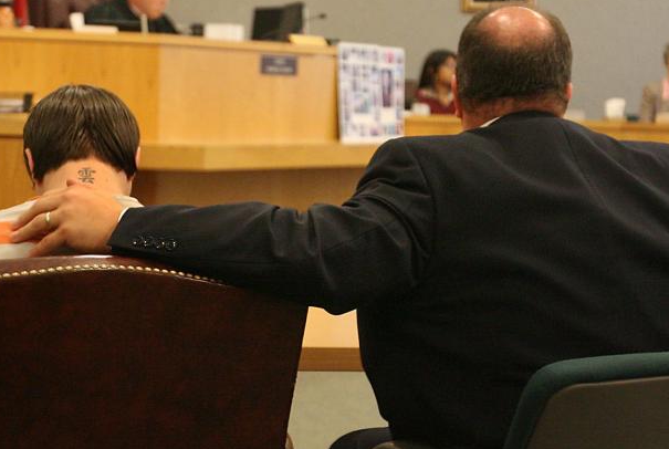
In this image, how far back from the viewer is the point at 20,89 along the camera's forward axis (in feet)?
15.4

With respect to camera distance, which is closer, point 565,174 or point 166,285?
point 166,285

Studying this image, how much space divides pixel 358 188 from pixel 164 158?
9.74 feet

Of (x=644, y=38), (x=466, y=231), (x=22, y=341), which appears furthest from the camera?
(x=644, y=38)

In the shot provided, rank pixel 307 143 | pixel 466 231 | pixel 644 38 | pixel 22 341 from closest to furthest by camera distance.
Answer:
pixel 22 341, pixel 466 231, pixel 307 143, pixel 644 38

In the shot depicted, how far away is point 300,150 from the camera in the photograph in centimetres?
494

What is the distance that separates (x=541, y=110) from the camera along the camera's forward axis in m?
1.72

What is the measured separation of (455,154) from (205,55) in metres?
3.30

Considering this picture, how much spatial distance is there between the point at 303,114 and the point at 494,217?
11.9 ft

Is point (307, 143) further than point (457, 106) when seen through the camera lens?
Yes

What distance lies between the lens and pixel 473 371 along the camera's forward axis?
1.61 metres

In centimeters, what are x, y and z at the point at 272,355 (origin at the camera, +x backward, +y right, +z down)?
(-145, -7, 16)

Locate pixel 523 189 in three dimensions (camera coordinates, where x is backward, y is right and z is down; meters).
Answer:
(-1.60, 0.25, -0.05)

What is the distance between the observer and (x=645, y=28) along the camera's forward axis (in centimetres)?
1009

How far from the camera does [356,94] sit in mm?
5361

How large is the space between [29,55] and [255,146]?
0.91 m

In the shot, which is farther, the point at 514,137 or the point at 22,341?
the point at 514,137

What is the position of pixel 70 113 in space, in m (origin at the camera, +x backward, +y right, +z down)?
(-1.80, -0.38, -0.16)

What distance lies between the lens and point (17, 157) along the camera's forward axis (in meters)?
3.80

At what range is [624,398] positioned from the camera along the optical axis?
1.41 meters

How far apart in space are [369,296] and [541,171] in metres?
0.30

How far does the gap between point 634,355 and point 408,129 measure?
567 cm

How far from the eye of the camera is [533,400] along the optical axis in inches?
54.7
